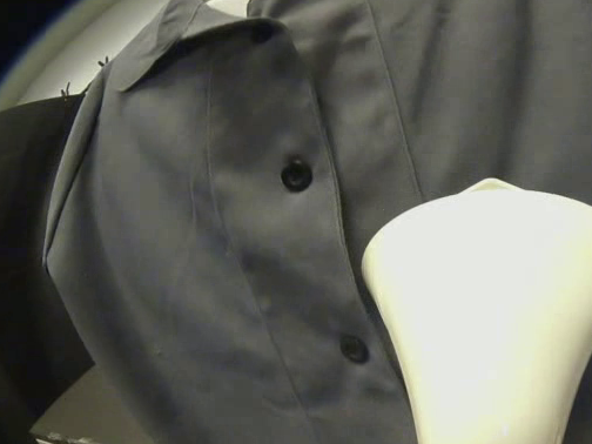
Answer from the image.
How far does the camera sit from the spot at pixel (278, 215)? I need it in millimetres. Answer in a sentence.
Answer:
The z-distance from the camera to the spot at pixel (278, 215) is 171 mm.
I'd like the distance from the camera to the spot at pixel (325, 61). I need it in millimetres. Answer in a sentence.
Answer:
Relative to the camera, the spot at pixel (325, 61) sits at a depth of 170 mm.
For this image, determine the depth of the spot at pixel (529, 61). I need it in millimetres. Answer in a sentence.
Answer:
The camera is separated from the spot at pixel (529, 61) by 134 mm.
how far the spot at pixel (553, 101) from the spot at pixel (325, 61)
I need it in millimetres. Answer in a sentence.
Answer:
The estimated distance from the spot at pixel (325, 61) to the spot at pixel (553, 101) is 106 mm.
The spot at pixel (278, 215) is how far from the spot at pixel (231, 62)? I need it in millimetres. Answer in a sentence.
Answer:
From the spot at pixel (231, 62) to the spot at pixel (278, 215) it is 107 mm.
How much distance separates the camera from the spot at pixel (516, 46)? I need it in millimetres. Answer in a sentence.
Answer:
The distance between the lens and the spot at pixel (516, 46) is 134 mm.
